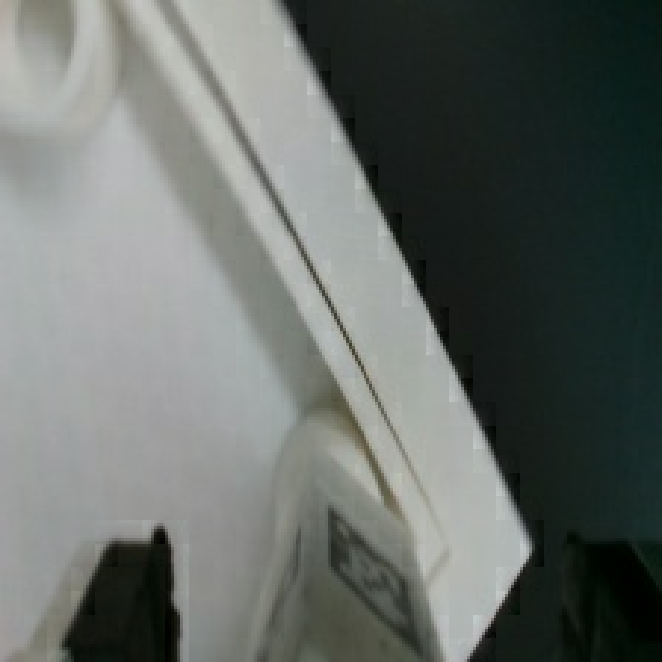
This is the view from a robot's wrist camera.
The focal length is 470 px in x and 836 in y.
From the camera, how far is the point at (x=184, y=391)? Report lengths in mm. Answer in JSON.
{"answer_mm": 151}
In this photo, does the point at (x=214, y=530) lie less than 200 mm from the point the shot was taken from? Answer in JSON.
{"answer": true}
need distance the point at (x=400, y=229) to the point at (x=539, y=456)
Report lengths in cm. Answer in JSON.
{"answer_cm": 7.4}
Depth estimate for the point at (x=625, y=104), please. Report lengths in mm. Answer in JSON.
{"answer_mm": 170}
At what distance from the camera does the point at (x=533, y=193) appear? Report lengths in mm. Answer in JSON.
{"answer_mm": 167}
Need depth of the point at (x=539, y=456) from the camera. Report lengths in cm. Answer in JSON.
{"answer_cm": 17.7}
